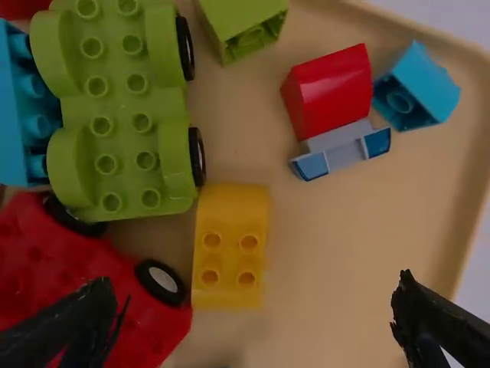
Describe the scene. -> Colorful toy building blocks lie on a light tan surface, seen from above. Green and red pieces with black wheels are on the left, and smaller loose blocks are nearby. Two dark gripper fingers reach in from the lower corners.
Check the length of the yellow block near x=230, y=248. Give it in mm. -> Somewhere around 58 mm.
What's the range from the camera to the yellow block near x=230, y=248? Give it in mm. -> Somewhere near 134 mm.
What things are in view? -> Green and red wheeled toy pieces, a yellow block, a red block, blue blocks, a small green block, a grey and blue piece, and two dark gripper fingers.
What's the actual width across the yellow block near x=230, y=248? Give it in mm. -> 31 mm or so.
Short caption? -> Colorful toy bricks and gripper fingers
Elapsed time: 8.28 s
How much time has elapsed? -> 8.28 s
